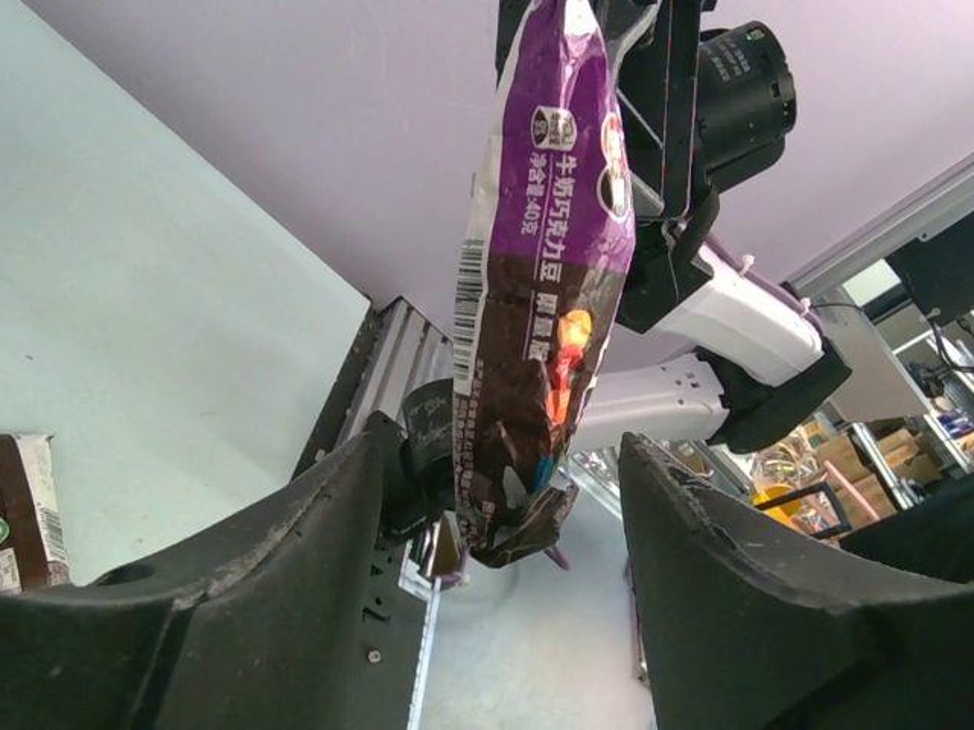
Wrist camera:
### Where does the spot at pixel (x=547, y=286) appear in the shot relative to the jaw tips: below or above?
above

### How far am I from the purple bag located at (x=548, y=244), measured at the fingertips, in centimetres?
approx. 5.1 cm

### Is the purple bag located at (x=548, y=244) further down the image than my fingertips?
no

